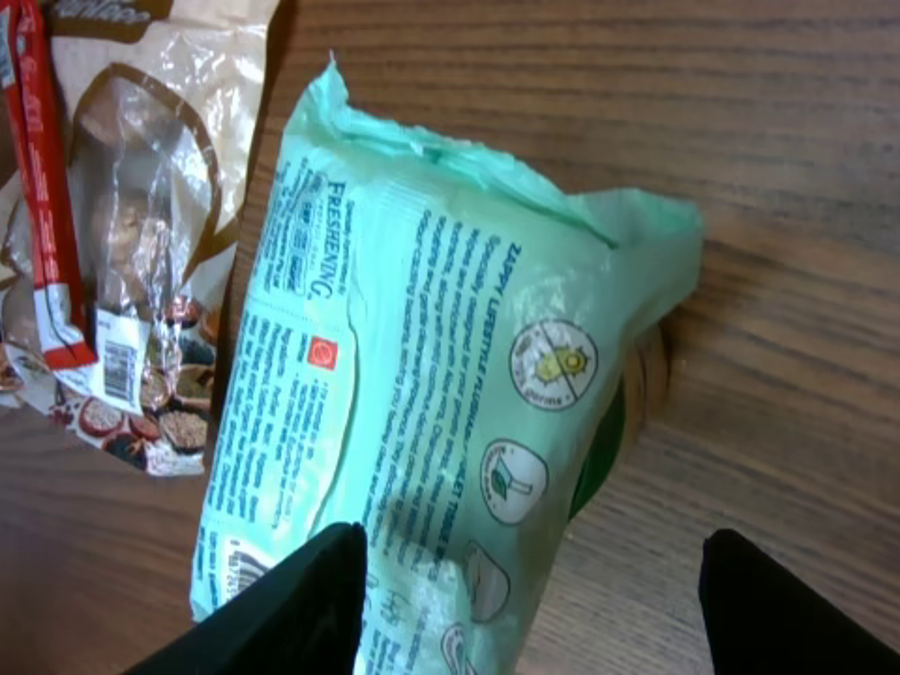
What's the distance from my viewpoint to the teal packet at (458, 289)? In m, please.
0.092 m
Is the teal packet left or right of the robot hand?
left
Work out whether, in its camera frame, the gripper shifts up or down to point straight at the teal packet.
up
